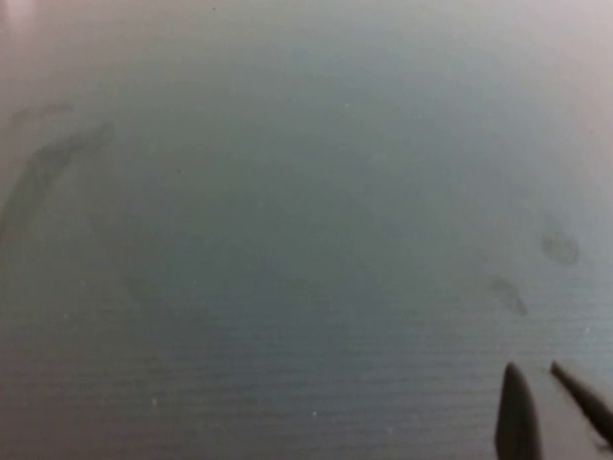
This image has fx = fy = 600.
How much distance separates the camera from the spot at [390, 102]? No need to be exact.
Looks like 31 cm.
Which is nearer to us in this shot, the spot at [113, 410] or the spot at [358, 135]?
That would be the spot at [113, 410].
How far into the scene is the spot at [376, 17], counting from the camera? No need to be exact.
38 cm.
